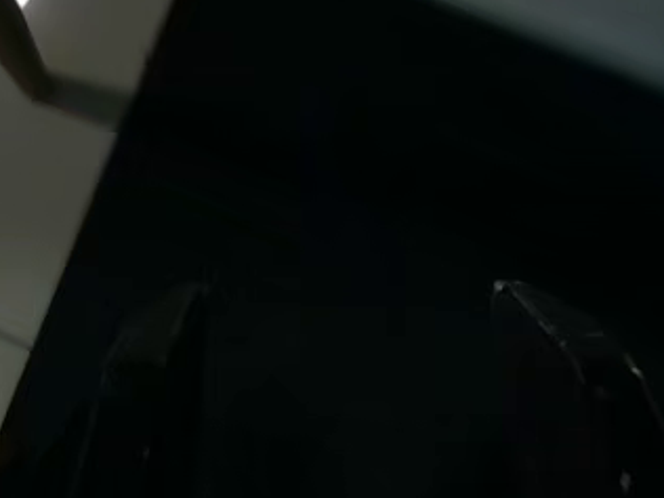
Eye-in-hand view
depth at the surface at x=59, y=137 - 667 mm.
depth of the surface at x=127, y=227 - 657 mm.
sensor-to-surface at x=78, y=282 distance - 660 mm.
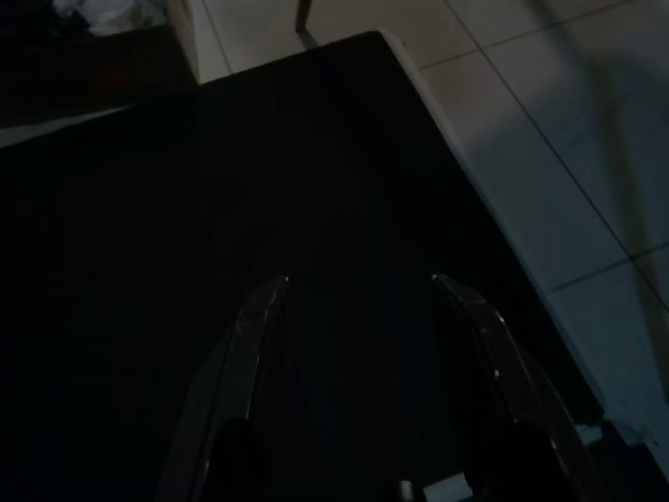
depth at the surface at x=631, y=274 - 782 mm.
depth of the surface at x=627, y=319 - 747 mm.
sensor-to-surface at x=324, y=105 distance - 931 mm.
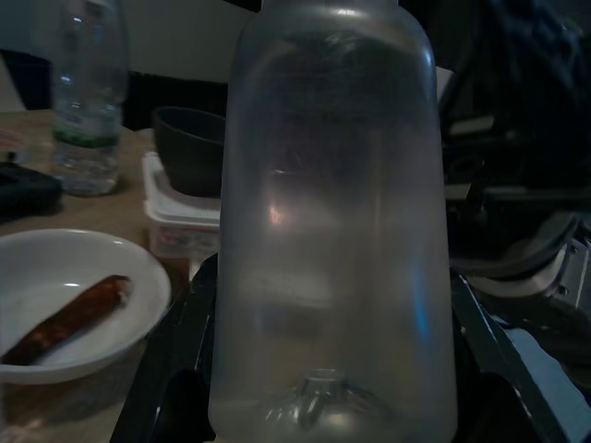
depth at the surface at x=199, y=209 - 342 mm.
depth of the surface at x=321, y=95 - 67 mm.
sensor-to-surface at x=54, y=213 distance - 419 mm.
